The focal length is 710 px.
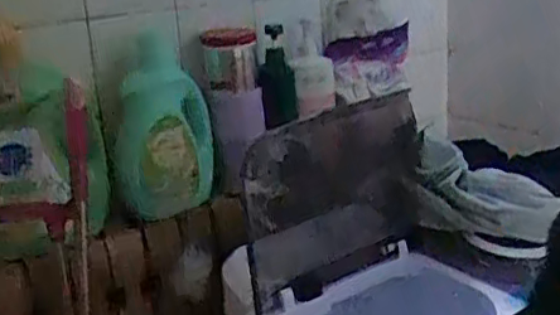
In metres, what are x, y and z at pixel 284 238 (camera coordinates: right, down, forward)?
(0.007, 0.135, 1.181)

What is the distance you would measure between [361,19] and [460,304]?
66.6 centimetres

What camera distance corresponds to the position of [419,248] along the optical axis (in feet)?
3.796

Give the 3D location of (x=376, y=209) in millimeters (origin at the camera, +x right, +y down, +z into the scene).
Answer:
(184, 100, 1356)

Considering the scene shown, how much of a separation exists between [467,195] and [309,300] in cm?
30.7

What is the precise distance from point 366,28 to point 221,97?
0.412 meters

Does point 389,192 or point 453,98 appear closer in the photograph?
point 389,192

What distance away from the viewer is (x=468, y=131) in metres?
1.669

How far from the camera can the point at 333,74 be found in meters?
1.399

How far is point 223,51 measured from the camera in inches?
47.46

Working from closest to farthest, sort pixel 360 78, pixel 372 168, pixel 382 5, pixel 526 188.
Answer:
pixel 526 188
pixel 372 168
pixel 360 78
pixel 382 5

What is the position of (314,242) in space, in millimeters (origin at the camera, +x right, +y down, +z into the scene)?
(61, 150, 1254)

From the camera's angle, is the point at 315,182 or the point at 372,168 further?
the point at 372,168

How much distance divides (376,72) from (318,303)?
60.7 cm

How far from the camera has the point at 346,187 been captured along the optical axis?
124.0 cm

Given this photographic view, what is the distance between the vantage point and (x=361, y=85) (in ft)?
4.785

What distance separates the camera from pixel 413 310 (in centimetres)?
118.6

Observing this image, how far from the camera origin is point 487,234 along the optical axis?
1098mm

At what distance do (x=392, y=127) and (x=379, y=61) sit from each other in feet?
0.838

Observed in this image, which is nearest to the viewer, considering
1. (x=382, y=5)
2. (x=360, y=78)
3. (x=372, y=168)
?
(x=372, y=168)

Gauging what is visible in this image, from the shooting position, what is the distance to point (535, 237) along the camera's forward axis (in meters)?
1.110

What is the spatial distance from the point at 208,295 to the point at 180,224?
0.149 m

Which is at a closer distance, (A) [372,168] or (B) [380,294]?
(B) [380,294]
